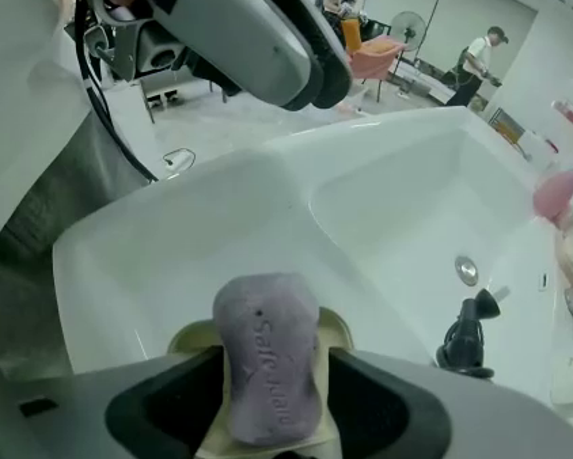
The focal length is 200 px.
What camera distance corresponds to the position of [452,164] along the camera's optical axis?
0.497 meters

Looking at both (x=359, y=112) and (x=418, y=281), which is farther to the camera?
(x=359, y=112)

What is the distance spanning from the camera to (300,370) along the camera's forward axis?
3.24 inches

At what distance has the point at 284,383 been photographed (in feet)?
0.260

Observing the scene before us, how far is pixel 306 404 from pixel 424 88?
5.135m

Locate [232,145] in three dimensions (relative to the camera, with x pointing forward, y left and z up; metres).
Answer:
(1.641, 0.444, 0.712)

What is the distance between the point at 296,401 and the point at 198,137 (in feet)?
6.572

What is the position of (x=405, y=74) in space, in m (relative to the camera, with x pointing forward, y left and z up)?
(3.320, -2.397, 3.122)

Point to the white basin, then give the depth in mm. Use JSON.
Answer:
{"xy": [408, 213], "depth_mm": 399}

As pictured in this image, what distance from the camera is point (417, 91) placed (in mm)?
3349

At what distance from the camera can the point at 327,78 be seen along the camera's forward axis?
0.289 feet

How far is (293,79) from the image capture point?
6.7cm

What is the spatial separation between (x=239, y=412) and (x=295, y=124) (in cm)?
215.6

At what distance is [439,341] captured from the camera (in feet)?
0.903

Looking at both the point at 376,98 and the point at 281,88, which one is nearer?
the point at 281,88

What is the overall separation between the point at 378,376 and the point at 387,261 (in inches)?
12.53

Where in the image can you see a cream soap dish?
(338,330)

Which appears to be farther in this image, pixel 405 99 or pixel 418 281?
pixel 405 99

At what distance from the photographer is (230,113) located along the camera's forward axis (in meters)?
1.933
